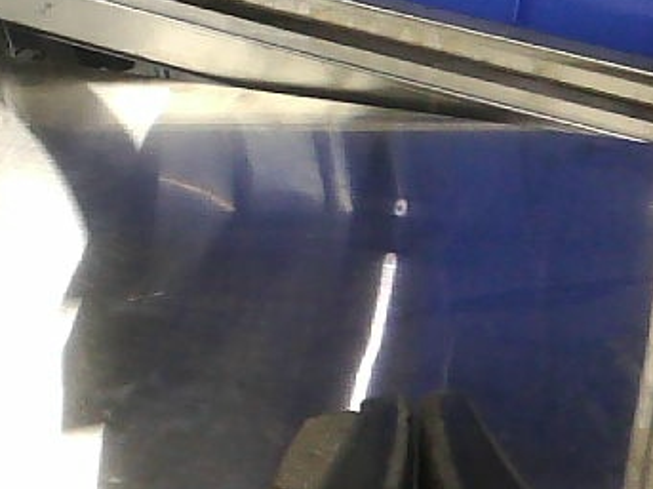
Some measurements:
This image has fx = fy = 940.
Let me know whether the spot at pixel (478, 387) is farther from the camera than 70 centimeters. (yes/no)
no
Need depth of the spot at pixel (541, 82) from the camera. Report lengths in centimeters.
67.8
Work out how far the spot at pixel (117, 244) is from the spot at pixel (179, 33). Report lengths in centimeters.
23.7
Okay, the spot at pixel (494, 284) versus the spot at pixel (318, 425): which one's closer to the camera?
spot at pixel (318, 425)
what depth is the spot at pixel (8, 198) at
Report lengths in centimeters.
61.7
